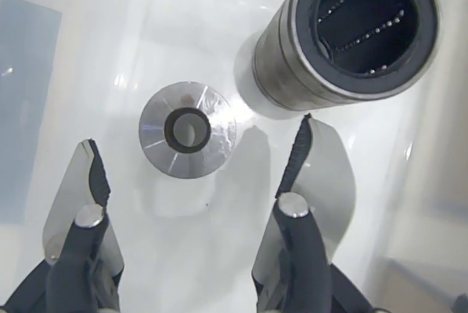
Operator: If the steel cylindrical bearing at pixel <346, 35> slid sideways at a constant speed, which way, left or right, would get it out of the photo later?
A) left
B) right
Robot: A
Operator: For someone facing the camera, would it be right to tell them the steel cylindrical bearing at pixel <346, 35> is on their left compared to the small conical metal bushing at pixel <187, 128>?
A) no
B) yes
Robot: B
